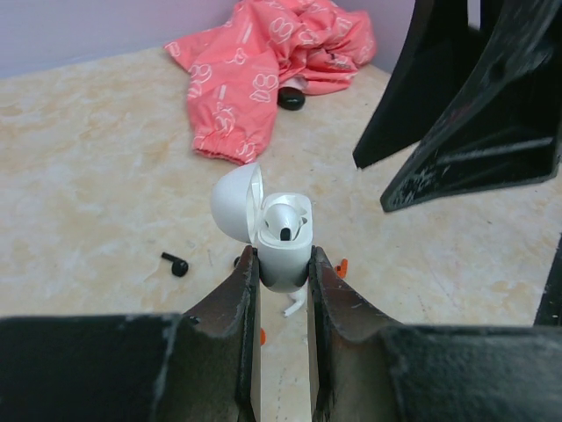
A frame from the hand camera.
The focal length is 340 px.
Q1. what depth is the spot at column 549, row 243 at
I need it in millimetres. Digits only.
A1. 452

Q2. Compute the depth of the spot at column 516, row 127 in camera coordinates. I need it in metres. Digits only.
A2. 0.155

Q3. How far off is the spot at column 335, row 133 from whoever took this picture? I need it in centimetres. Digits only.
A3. 53.5

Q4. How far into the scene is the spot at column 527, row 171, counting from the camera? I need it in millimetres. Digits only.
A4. 162

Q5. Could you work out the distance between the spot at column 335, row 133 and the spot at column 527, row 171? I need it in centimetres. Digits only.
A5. 38.9

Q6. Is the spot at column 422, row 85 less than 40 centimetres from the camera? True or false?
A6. true

